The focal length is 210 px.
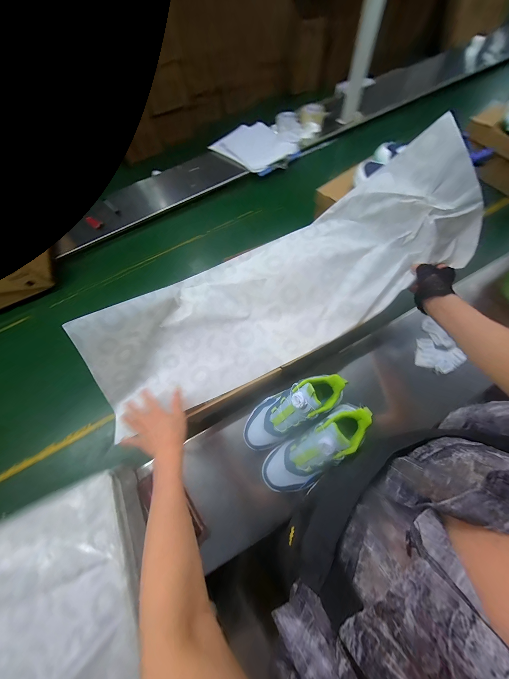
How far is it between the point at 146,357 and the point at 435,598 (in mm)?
521

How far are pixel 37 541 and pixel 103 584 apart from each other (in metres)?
0.15

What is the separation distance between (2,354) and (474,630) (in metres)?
1.04

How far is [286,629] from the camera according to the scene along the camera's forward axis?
18.0cm

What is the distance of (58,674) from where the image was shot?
1.031 feet

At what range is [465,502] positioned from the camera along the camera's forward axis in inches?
5.68

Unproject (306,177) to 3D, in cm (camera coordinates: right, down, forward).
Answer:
(24.1, -74.4, 98.4)

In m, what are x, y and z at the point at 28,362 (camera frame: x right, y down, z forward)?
(-0.707, 0.073, 0.670)

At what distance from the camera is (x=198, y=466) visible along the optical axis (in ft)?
1.57

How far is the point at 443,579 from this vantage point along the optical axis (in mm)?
105

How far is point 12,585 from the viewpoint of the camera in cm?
36.5

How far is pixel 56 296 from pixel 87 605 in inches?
33.70

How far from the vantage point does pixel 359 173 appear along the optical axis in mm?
607

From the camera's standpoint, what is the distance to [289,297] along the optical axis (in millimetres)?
509

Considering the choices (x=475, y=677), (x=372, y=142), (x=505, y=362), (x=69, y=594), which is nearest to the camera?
(x=475, y=677)

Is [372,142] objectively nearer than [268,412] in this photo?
No

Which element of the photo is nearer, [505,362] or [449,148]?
[505,362]

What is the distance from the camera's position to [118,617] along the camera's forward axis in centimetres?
33.4

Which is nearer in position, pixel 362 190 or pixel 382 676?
pixel 382 676

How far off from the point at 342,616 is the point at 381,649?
0.123 feet

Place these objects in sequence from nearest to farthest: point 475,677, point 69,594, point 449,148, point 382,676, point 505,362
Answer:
1. point 475,677
2. point 382,676
3. point 505,362
4. point 69,594
5. point 449,148

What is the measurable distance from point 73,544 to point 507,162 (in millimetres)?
1541

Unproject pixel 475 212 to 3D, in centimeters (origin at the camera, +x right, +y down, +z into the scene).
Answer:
(43.0, -24.8, 41.6)
